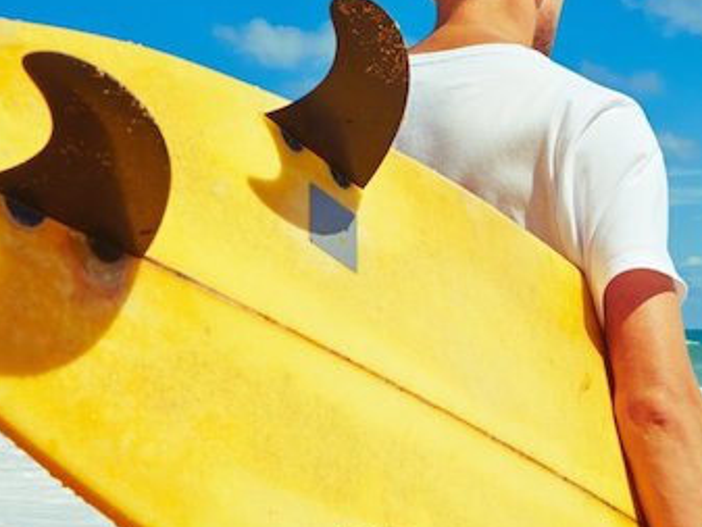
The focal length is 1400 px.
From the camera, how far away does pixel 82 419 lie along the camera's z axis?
54.2 inches

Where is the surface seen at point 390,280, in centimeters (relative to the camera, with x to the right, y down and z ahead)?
(5, 2, 167)

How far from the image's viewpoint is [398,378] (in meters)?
1.62

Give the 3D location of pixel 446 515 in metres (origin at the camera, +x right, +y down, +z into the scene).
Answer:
(0.11, 0.28, 1.56)

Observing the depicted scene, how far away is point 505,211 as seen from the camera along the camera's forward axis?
1.73 metres

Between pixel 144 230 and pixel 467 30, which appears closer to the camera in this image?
pixel 144 230

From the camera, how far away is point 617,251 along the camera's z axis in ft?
5.07

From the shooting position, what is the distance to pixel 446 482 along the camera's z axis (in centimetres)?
158

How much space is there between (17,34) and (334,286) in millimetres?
442

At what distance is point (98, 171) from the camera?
1360mm

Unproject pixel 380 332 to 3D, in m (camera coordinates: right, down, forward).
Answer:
(0.03, 0.08, 1.64)

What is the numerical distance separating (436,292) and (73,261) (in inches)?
18.3

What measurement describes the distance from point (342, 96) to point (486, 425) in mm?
422

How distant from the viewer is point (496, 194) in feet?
5.65

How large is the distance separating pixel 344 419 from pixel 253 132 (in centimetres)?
36

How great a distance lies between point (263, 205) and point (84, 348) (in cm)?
30

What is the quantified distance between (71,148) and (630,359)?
0.64 metres

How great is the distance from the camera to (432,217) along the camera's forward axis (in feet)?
5.53

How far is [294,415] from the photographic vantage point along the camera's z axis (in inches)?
59.5
